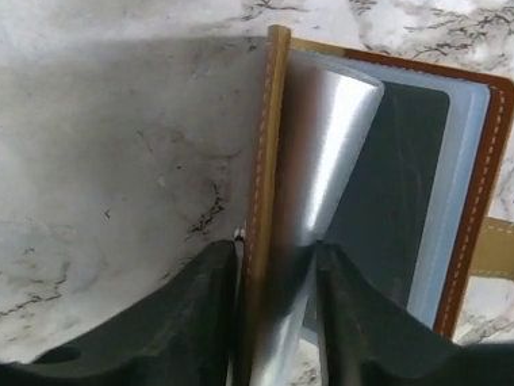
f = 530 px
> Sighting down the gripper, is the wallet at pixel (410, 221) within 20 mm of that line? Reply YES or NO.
NO
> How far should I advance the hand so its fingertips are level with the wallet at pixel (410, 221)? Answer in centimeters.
0.7 cm
